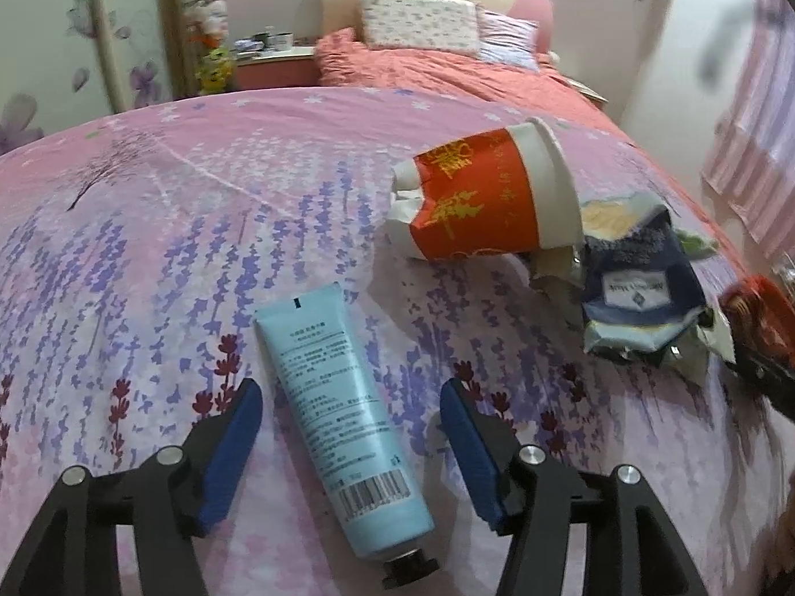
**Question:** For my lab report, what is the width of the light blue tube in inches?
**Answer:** 1.2 in

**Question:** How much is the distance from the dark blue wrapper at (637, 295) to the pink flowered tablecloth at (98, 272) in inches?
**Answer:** 10.2 in

